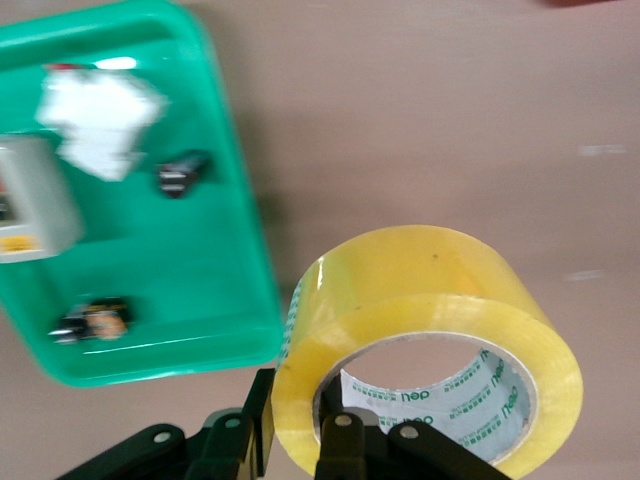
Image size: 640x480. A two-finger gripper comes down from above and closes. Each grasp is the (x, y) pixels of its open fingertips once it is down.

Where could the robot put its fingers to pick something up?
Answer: [[122, 65], [127, 176]]

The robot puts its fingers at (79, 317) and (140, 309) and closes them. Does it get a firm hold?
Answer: No

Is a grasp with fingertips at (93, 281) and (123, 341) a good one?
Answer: Yes

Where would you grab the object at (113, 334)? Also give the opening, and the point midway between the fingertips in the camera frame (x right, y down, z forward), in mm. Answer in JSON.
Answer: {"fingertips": [[78, 284], [107, 343]], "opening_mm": 75, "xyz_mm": [-241, 74, 403]}

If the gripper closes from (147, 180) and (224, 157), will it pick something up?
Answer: Yes

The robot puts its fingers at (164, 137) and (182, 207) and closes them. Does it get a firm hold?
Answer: Yes

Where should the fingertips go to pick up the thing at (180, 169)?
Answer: [[177, 143], [193, 200]]

